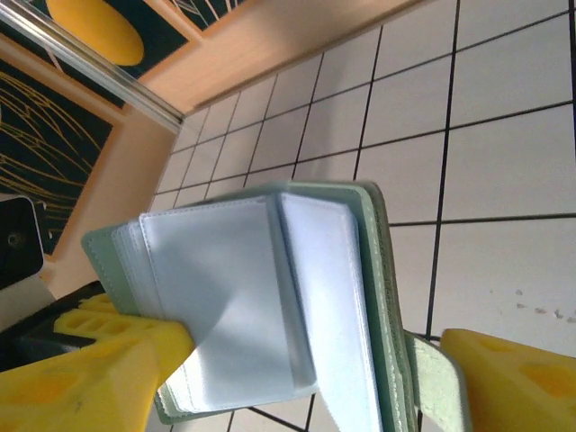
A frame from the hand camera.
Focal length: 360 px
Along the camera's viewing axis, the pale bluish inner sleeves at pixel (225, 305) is 15.0 cm out.
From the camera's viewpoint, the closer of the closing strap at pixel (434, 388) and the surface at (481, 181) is the closing strap at pixel (434, 388).
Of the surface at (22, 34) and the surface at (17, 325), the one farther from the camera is the surface at (22, 34).
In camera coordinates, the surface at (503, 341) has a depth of 8.0 cm.
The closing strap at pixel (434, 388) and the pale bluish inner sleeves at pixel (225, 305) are 8.8 cm apart.
